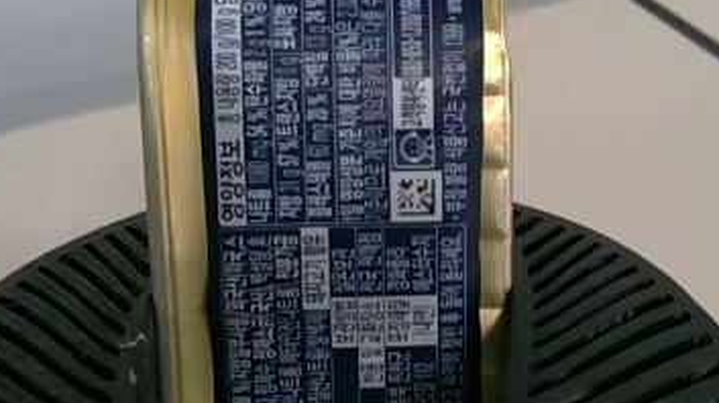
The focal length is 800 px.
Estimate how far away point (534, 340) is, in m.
0.099
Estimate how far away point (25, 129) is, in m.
0.297
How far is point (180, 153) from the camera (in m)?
0.100
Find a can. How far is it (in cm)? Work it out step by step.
Location: (326, 86)
Edges: (150, 254), (510, 239)
Apparent size = sqrt((510 - 150)**2 + (254 - 239)**2) = 360 px
Actual size ~ 4.7 cm
Depth = focal length * actual size / apparent size = 800 * 4.7 / 360 = 10.4 cm
